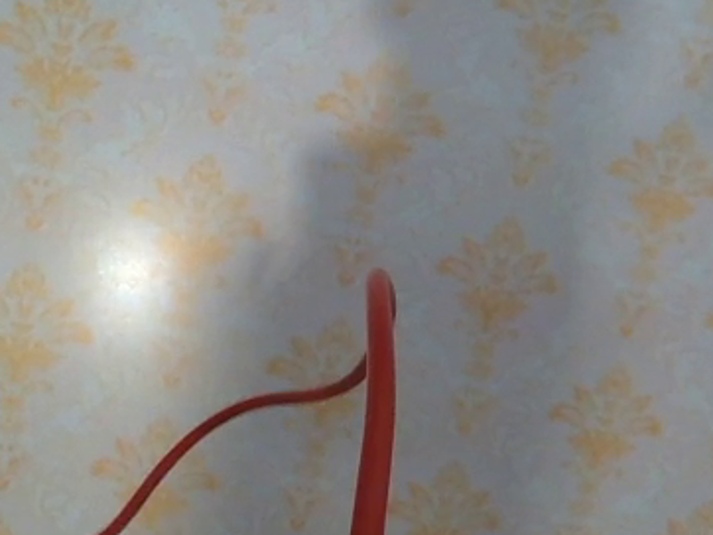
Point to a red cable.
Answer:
[369,471]

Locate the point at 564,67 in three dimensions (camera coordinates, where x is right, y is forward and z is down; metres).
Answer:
(0.097, 0.366, -0.093)

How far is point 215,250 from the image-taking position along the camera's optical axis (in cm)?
35.4

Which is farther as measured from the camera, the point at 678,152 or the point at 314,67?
the point at 678,152

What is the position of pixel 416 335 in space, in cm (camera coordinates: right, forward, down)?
(2.9, 37.1, 3.3)

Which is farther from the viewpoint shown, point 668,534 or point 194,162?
point 668,534

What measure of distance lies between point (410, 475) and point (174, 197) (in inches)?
6.88

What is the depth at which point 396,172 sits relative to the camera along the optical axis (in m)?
0.361

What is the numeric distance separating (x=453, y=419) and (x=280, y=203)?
135 millimetres

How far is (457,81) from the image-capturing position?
0.360 meters

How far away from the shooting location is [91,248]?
0.347 metres

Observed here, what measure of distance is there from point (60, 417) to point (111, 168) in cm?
11.7

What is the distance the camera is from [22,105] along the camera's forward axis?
0.337 metres

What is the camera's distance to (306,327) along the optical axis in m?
0.364

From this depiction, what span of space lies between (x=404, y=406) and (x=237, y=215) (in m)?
0.121

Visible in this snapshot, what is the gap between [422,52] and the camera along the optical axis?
357mm

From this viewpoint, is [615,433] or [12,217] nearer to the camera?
[12,217]

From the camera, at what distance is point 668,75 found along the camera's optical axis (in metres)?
0.372
